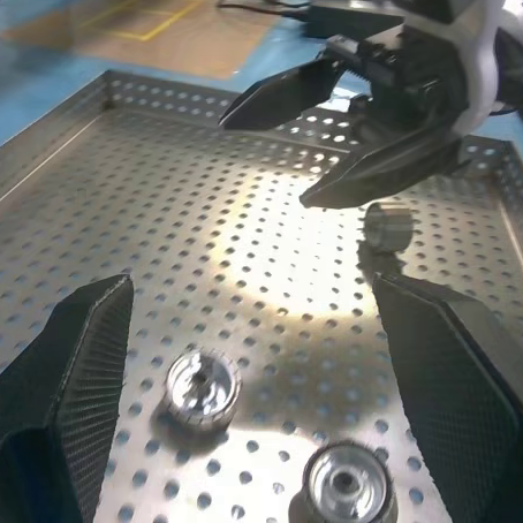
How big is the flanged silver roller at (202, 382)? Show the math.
True size ≈ 3.8 cm
Opposite edges: (202, 350), (202, 431)
Size in the image = 431 − 350 = 81 px
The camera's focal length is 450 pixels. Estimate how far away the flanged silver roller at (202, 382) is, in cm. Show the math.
Distance = focal length × true size / size in the image = 450 × 3.8 / 81 = 21.1 cm
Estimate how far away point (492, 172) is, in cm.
40.5
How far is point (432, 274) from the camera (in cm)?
29.6
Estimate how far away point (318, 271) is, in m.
0.30
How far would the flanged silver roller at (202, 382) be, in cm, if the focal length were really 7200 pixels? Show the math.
Distance = focal length × true size / size in the image = 7200 × 3.8 / 81 = 337.8 cm
